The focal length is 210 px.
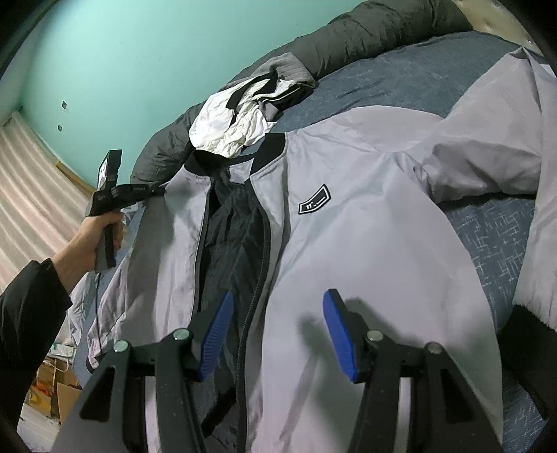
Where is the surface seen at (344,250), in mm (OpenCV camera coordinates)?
(47, 8, 147)

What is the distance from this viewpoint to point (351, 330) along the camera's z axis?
79 mm

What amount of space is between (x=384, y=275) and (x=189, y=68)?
1.288m

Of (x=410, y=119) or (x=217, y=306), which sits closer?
(x=217, y=306)

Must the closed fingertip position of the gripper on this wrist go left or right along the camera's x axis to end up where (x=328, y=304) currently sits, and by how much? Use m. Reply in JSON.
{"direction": "right", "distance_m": 0.025}

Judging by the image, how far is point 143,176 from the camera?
34.83 inches

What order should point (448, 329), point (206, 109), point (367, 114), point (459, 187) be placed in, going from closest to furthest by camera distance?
1. point (448, 329)
2. point (459, 187)
3. point (367, 114)
4. point (206, 109)

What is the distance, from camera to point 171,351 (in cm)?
6.3

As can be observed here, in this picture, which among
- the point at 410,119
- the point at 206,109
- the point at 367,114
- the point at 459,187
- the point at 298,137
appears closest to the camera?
the point at 459,187

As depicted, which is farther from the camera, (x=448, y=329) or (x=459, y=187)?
(x=459, y=187)

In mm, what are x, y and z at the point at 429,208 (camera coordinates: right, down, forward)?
(101, -20, 116)

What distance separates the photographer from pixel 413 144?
0.603 feet

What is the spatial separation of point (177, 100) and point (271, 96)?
81.3 cm

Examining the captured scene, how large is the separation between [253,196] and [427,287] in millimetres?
222

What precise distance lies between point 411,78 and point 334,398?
1.734 ft

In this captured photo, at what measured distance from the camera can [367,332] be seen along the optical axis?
75 millimetres

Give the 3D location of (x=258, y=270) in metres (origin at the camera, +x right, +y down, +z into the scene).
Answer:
(-0.019, 0.031, 0.206)

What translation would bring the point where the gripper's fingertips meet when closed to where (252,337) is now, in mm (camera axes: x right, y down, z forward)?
(-23, 47, 39)

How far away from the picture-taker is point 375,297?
120mm

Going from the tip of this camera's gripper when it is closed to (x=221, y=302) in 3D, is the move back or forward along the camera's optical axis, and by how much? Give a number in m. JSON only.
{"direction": "back", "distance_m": 0.027}

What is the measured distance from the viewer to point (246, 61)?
0.795 m

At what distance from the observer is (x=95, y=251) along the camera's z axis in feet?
0.850

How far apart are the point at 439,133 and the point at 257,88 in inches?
23.44

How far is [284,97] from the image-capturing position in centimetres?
53.0

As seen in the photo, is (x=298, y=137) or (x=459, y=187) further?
(x=298, y=137)

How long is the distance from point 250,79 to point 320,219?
0.659 meters

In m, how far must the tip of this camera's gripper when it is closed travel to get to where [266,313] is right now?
0.050
